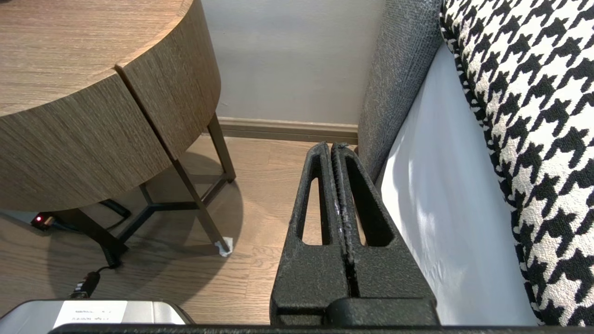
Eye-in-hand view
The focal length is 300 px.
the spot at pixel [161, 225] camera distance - 916 mm
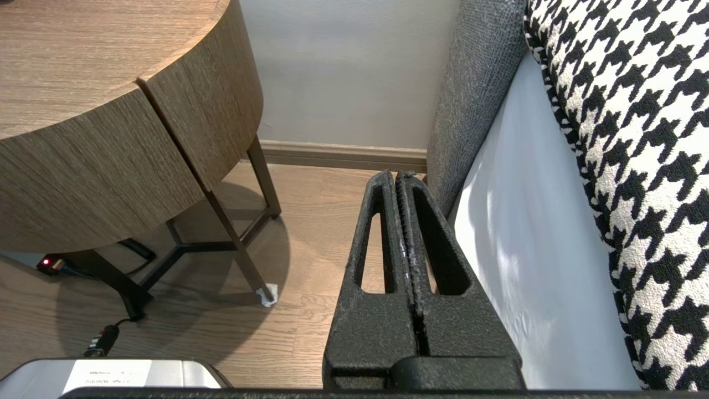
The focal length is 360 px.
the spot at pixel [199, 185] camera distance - 428 mm
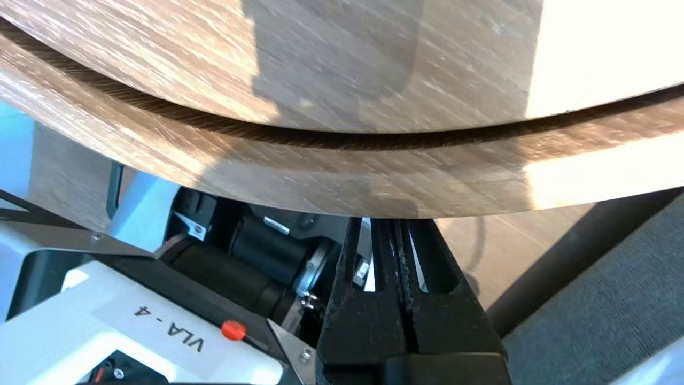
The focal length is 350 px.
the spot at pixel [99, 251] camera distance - 309 mm
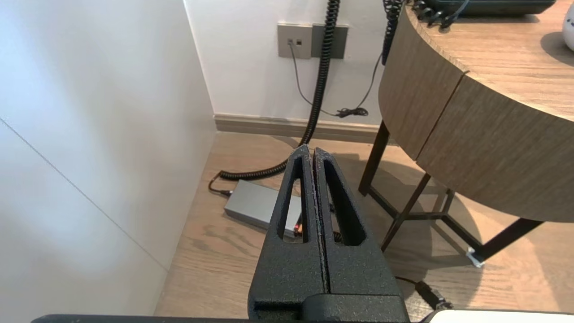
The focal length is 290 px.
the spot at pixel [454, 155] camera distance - 348 mm
